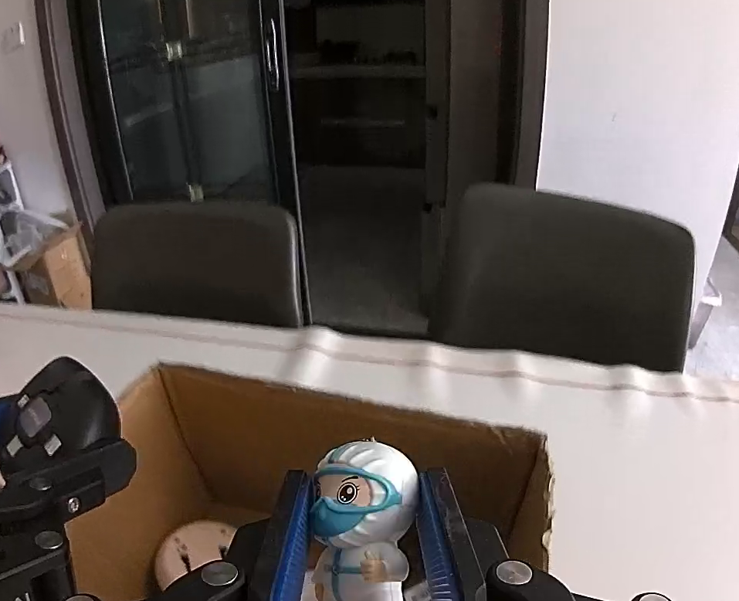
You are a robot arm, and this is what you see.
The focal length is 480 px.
The blue mask at 338,521 — depth, in cm?
=> 10.1 cm
Which is the more faraway one, the surface at 608,122 or the surface at 75,493?
=> the surface at 608,122
Depth estimate for the surface at 218,341, please. Answer in cm.
=> 54.7 cm
Tell me the distance from the viewpoint to the surface at 326,11. Answer in cm.
=> 281.1 cm
